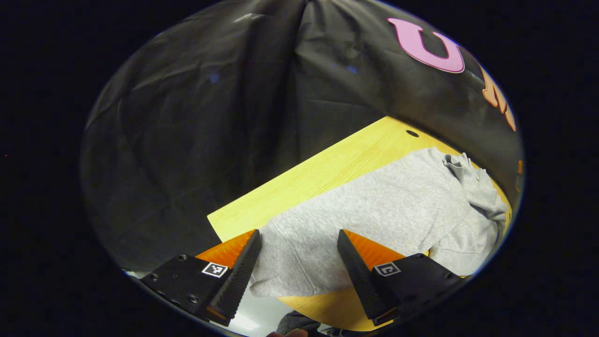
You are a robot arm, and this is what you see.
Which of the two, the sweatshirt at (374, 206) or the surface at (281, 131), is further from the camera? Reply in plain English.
It's the surface at (281, 131).
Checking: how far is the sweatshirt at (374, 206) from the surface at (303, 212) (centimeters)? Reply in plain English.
Close to 10.0 centimetres.
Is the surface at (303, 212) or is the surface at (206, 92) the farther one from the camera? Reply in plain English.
Probably the surface at (206, 92).
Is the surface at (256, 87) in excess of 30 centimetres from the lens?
yes
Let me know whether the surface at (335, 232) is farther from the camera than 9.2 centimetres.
yes
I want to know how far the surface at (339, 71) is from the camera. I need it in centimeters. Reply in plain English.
It's 47.3 centimetres away.
